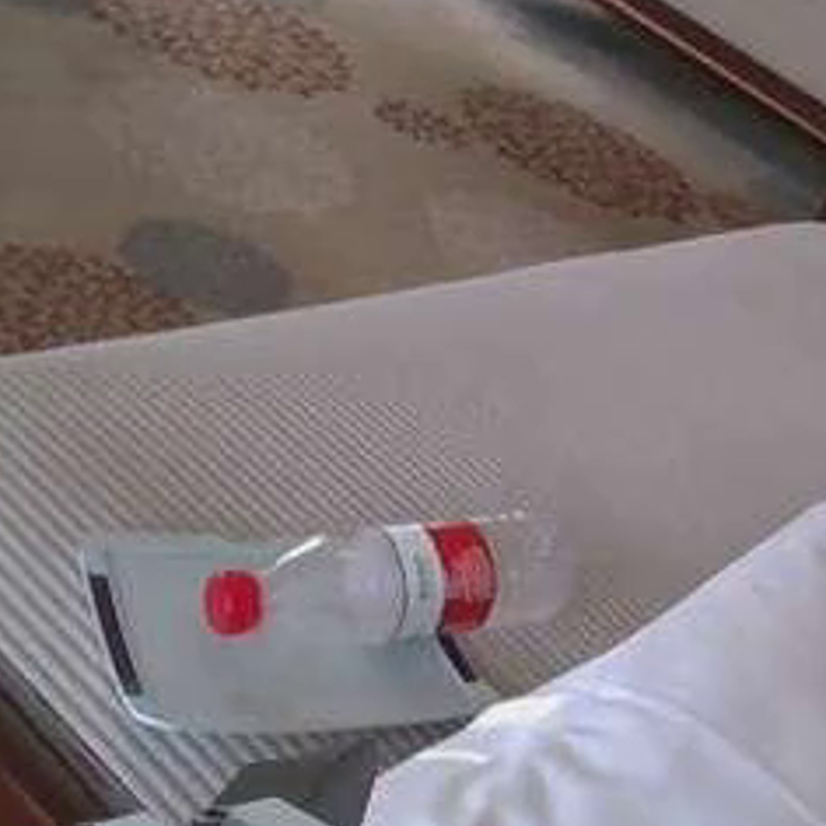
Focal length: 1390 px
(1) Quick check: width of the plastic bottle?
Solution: 2.4 in
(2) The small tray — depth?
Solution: 27.0 in
